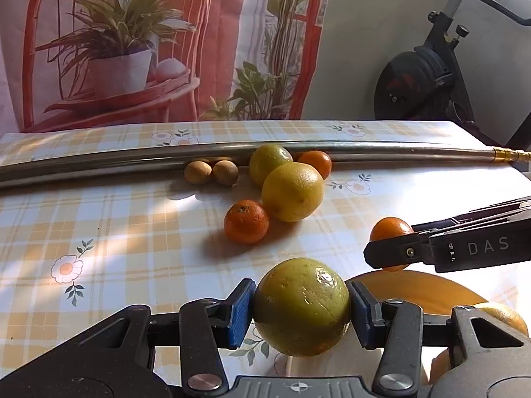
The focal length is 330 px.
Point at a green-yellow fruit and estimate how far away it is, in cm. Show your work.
Location: (271, 155)
Opposite edges: (249, 175), (283, 148)
Apparent size = sqrt((283 - 249)^2 + (175 - 148)^2) = 43 px
Actual size: about 4.6 cm
Depth = focal length * actual size / apparent size = 330 * 4.6 / 43 = 35.3 cm
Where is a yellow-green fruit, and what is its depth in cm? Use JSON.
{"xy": [300, 306], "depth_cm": 12.1}
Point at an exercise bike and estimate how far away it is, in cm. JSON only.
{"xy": [420, 83], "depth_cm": 120.9}
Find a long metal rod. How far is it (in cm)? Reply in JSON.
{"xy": [148, 159], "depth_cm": 31.9}
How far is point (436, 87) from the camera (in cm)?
112.0
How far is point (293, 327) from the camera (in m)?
0.120
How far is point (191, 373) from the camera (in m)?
0.062
